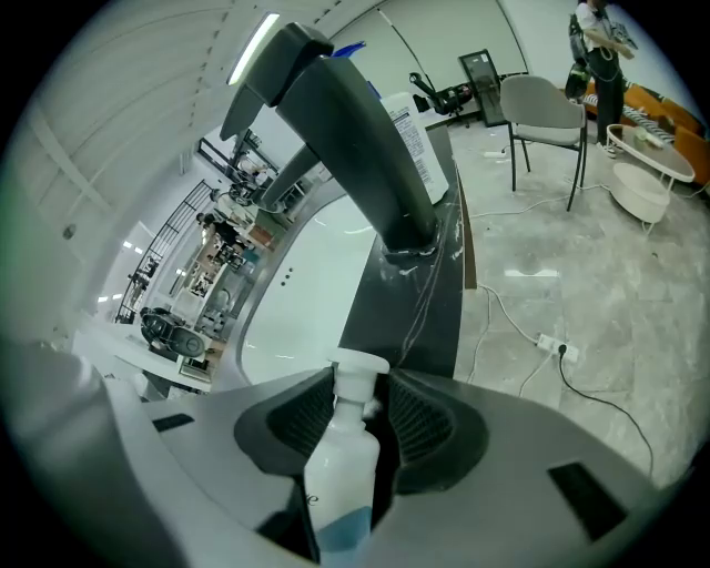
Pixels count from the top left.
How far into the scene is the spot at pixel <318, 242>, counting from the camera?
17.9 inches
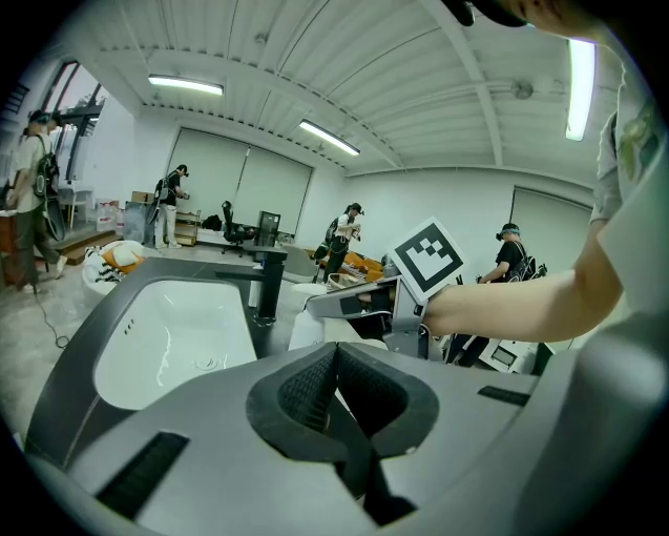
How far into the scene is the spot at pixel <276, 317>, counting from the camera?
16.2 inches
